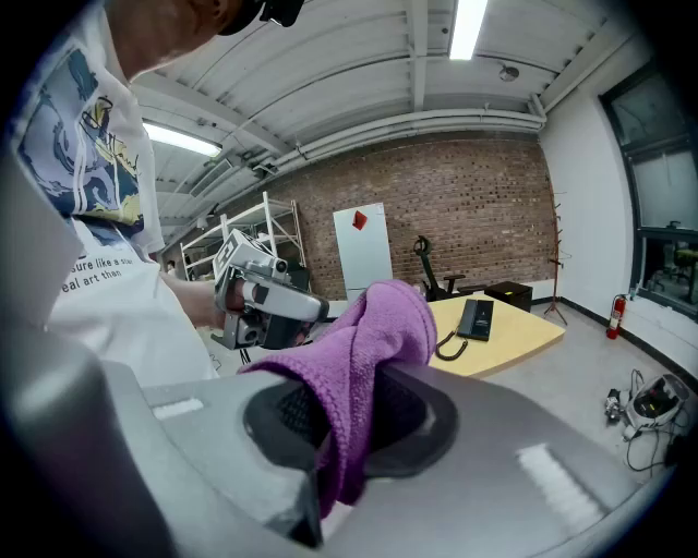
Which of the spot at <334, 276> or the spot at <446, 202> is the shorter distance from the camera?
the spot at <446, 202>
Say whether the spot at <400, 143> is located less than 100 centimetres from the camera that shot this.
no
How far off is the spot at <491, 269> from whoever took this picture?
175 centimetres
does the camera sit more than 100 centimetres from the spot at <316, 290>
yes
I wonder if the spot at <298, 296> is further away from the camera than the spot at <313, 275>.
no
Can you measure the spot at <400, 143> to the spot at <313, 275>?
219 centimetres
